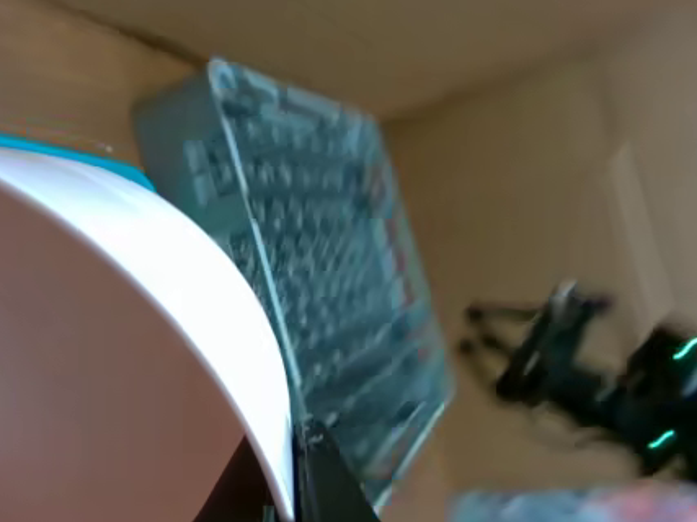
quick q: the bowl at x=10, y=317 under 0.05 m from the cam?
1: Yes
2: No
2: No
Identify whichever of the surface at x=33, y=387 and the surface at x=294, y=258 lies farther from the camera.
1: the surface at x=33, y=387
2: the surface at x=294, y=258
2: the surface at x=294, y=258
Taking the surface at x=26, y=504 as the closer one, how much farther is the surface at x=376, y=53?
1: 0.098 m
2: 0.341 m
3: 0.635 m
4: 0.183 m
3: 0.635 m
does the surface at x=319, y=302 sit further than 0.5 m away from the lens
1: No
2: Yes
2: Yes
